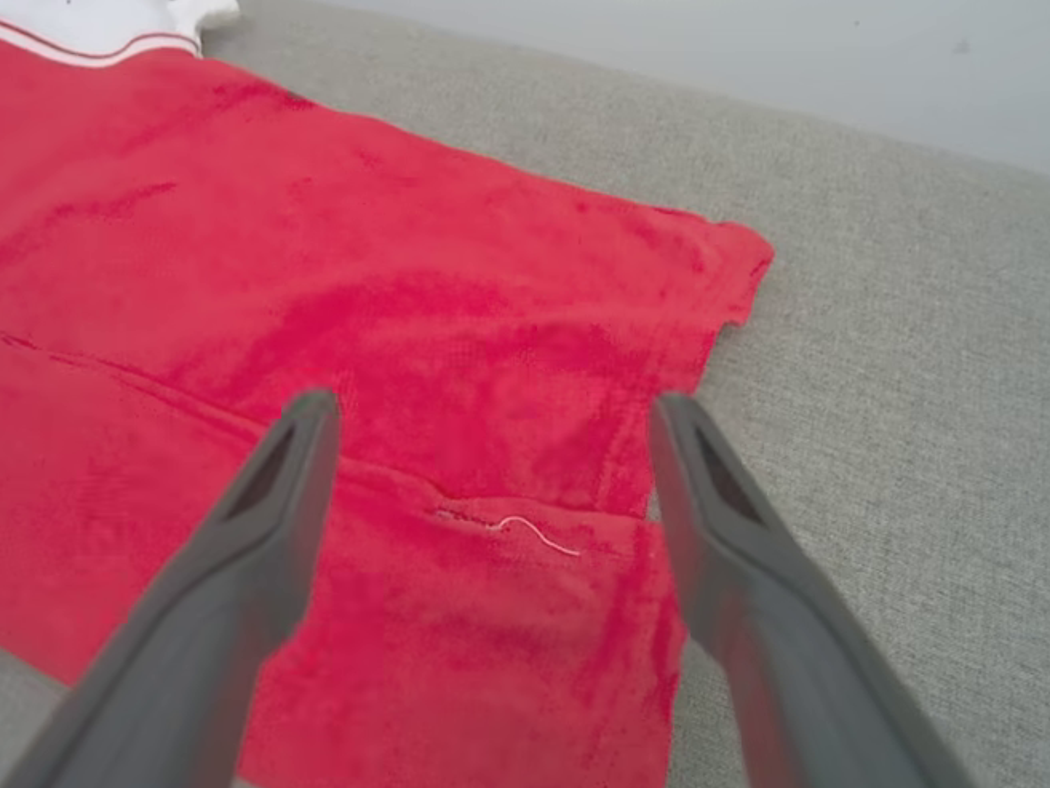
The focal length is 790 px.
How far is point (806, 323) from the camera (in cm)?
29.6
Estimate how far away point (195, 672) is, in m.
0.070
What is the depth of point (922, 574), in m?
0.239
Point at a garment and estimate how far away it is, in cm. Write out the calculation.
Location: (211, 248)
Endpoints: (33, 662), (298, 98)
Apparent span = sqrt((298 - 33)**2 + (662 - 98)**2) = 623 px
Real span ~ 23.6 cm
Depth = focal length * real span / apparent span = 790 * 23.6 / 623 = 29.9 cm
